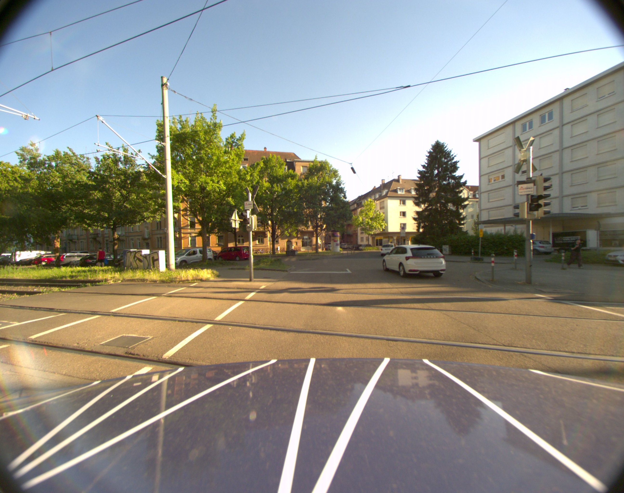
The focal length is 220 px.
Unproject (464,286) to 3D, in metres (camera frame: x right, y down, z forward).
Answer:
(5.59, 1.39, 8.09)

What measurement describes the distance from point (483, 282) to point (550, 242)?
981 inches

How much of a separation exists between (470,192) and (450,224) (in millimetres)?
37881

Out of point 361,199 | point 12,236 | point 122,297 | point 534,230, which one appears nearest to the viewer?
point 122,297

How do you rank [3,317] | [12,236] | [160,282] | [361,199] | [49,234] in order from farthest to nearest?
1. [361,199]
2. [49,234]
3. [12,236]
4. [160,282]
5. [3,317]

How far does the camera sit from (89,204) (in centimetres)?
2148

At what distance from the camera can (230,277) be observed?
38.6 ft

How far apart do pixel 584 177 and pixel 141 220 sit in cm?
5046

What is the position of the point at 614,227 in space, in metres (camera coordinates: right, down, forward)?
(31.84, -2.26, 23.19)

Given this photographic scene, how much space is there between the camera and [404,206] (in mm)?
51533

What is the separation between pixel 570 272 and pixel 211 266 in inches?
882

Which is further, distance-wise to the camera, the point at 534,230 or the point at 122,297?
the point at 534,230

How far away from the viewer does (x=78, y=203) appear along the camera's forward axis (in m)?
20.8

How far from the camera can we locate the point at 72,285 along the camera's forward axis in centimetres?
1112

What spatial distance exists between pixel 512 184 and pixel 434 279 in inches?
1371

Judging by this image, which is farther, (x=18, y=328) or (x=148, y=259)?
(x=148, y=259)

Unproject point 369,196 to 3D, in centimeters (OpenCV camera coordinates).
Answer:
(1569, -1459, 6064)

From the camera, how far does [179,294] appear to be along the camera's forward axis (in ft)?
26.0

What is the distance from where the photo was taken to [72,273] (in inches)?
516

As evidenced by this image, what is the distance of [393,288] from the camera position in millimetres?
8189

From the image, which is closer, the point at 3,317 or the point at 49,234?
the point at 3,317

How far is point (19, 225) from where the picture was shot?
18207 mm

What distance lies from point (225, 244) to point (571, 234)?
49537mm
